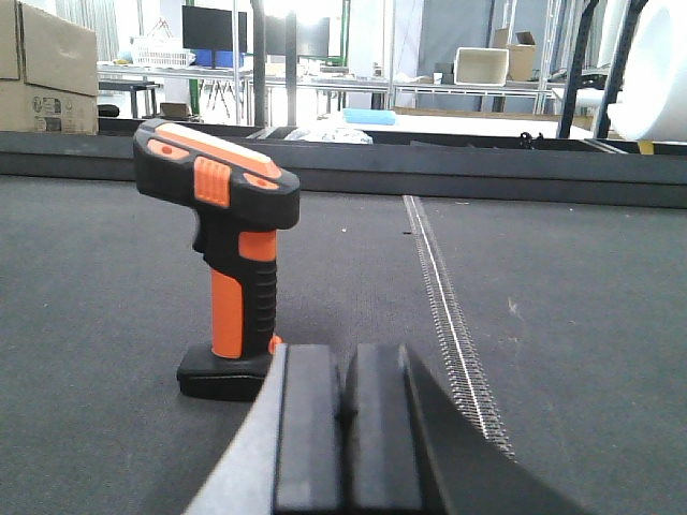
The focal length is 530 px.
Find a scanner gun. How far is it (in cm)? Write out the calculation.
Position in the image: (231, 259)
Edge pixels: (216, 137), (216, 398)
Apparent span = 398 - 137 = 261 px
Actual span ~ 17.8 cm
Distance = focal length * actual span / apparent span = 530 * 17.8 / 261 = 36.1 cm
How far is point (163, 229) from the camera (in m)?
0.71
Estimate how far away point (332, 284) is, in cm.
56.5
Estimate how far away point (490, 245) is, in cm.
70.2
